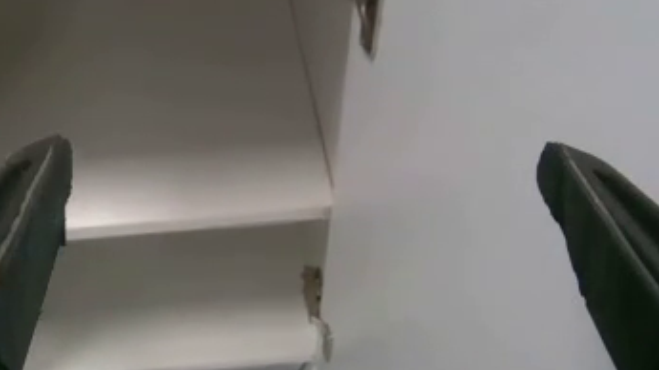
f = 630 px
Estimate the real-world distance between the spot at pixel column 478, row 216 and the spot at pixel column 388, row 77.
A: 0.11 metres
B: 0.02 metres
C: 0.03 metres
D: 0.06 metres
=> A
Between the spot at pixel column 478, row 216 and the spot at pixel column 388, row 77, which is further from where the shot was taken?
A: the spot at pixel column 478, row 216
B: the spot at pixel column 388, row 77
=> B
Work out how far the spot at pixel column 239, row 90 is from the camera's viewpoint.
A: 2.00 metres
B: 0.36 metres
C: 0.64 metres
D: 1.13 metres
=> C
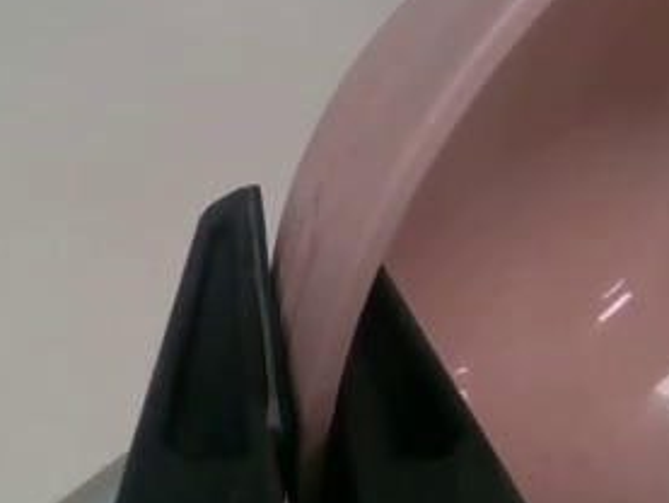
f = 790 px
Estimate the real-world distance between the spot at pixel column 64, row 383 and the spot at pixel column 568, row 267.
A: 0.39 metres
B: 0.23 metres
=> B
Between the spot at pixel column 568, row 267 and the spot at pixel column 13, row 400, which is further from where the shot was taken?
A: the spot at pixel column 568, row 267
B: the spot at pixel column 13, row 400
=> B
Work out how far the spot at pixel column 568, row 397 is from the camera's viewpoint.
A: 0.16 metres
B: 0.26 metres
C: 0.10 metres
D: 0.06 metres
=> A
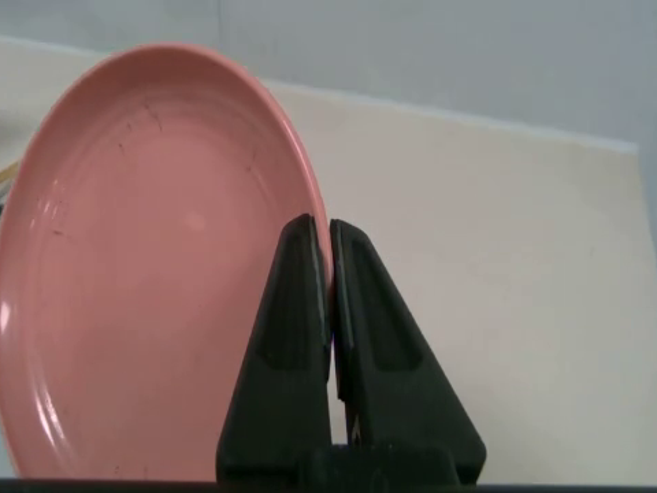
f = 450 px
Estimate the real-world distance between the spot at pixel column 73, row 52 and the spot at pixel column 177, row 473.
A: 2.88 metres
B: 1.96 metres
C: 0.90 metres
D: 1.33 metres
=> C
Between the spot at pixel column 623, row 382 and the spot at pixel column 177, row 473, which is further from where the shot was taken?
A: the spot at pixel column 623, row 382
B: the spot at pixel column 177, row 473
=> A
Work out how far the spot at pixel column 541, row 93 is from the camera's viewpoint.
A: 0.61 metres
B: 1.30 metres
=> A
